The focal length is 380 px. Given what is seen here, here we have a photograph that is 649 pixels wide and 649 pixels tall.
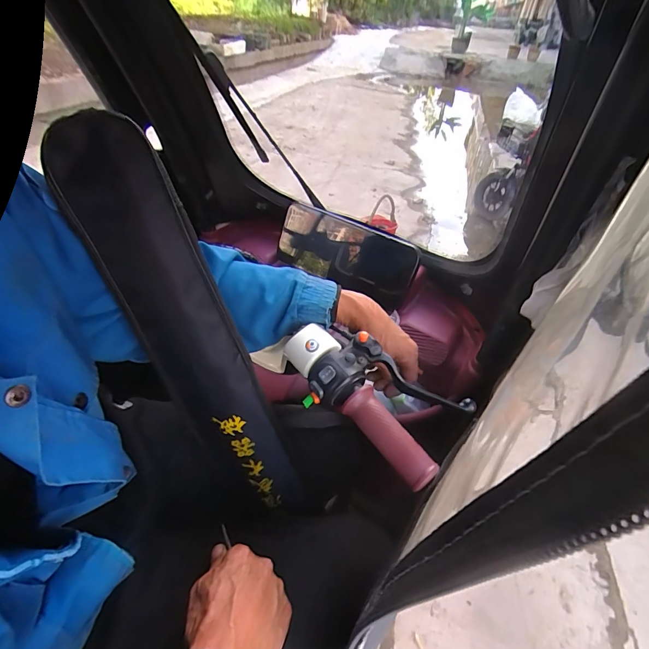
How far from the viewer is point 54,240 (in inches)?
12.74

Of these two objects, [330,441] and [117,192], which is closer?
[117,192]

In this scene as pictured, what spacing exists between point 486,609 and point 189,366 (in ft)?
3.867

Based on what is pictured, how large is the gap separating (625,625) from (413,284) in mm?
1167

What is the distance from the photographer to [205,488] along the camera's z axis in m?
0.492

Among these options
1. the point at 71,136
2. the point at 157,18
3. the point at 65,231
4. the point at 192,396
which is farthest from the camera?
the point at 157,18

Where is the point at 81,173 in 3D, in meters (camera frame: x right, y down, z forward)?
(-0.200, -0.124, 0.313)

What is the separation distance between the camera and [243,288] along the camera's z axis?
464 mm

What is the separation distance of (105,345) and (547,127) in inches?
19.47

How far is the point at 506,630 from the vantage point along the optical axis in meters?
1.025

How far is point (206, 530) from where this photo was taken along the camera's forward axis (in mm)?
473

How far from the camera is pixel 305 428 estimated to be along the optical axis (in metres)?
0.547

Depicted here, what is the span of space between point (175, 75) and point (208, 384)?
53.3 centimetres

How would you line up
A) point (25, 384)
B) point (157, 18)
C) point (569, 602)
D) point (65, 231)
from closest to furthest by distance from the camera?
1. point (25, 384)
2. point (65, 231)
3. point (157, 18)
4. point (569, 602)

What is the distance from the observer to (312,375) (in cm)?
41.9

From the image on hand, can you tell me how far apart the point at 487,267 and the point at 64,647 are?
0.660 metres

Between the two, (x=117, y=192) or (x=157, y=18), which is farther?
(x=157, y=18)

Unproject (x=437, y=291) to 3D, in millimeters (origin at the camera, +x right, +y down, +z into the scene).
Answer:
(218, -63, 732)

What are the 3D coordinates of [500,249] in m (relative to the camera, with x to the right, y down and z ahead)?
(0.247, -0.105, 0.535)

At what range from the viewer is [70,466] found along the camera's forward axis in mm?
279

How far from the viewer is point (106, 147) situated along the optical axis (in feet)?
1.013

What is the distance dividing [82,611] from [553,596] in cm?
129.6

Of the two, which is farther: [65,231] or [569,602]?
[569,602]
